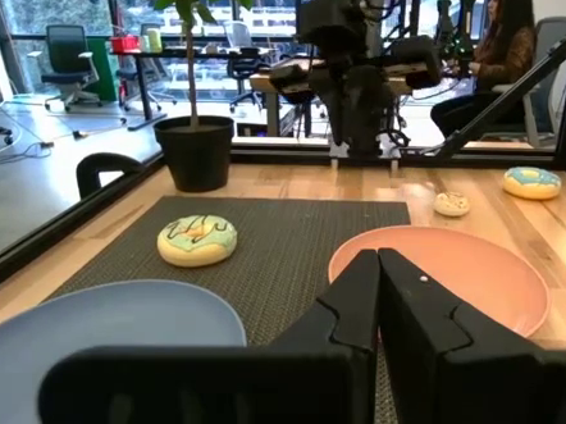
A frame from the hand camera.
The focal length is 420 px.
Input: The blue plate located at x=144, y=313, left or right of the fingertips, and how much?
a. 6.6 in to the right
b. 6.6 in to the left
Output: b
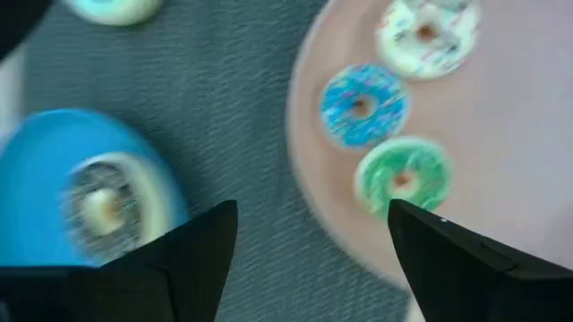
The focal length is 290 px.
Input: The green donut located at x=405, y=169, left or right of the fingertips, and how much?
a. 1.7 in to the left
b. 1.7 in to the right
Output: b
